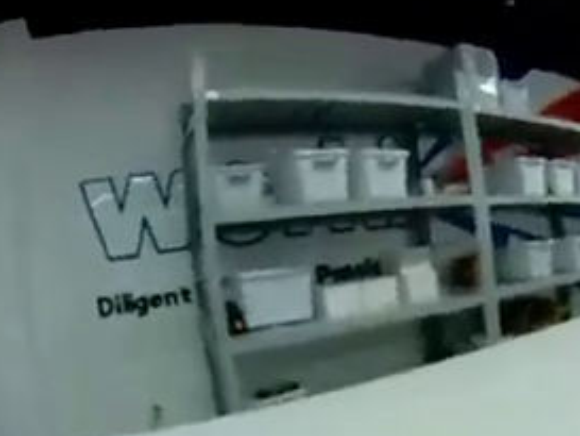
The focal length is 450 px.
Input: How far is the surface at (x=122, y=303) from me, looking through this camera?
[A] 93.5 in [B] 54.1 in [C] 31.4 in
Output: A
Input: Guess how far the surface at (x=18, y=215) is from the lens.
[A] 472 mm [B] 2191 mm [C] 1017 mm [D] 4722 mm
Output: B
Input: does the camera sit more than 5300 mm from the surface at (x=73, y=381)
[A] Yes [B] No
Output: B
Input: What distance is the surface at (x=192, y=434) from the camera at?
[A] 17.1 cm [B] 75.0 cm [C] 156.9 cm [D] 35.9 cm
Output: B
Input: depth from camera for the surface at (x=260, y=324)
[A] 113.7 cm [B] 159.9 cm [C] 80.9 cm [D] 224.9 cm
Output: D
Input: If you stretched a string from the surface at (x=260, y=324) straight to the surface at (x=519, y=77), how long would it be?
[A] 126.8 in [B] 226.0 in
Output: A
